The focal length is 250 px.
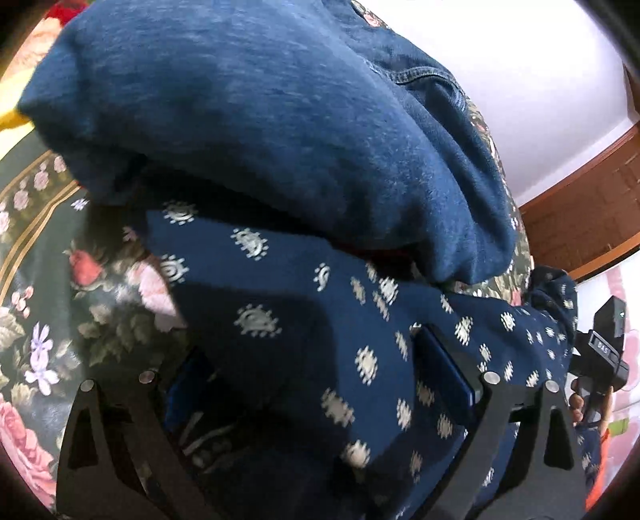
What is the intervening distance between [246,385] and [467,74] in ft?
5.062

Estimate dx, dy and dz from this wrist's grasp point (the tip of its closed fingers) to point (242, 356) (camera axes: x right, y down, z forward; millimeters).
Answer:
(-25, -3, -60)

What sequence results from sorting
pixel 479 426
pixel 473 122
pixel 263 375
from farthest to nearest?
pixel 473 122, pixel 263 375, pixel 479 426

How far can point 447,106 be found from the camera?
0.115m

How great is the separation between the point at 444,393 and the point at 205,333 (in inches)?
3.35

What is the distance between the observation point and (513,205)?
42.8 cm

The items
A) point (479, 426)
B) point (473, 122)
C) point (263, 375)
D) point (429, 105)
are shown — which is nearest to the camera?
point (479, 426)

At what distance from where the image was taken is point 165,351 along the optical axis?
80 millimetres

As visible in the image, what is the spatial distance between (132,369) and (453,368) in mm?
119

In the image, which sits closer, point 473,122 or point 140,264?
point 140,264

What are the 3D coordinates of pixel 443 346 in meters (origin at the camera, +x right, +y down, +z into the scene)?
(0.046, 0.033, 0.080)

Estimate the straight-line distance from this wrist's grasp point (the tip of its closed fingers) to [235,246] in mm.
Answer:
71

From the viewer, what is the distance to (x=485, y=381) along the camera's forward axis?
6.0 centimetres

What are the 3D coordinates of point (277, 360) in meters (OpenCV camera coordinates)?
(-0.013, 0.032, 0.071)

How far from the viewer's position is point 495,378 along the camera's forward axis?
6.0cm

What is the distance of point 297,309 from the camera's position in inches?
3.02

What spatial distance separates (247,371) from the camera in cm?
7.0

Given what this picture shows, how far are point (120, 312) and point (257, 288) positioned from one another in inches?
2.54

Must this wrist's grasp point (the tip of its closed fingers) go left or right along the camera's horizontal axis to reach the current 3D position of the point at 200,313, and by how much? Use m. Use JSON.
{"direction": "left", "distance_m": 0.038}

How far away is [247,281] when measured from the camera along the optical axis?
7.6 cm

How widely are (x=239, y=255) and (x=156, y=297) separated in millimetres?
47

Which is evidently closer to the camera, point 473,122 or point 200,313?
point 200,313

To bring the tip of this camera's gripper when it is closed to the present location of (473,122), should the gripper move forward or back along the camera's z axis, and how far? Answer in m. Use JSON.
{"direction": "forward", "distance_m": 0.215}

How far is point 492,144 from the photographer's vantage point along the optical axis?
0.348 m

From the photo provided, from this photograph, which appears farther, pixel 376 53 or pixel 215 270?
pixel 376 53

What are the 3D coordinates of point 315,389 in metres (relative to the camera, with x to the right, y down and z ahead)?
(-0.001, 0.040, 0.068)

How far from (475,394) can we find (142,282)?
0.133 meters
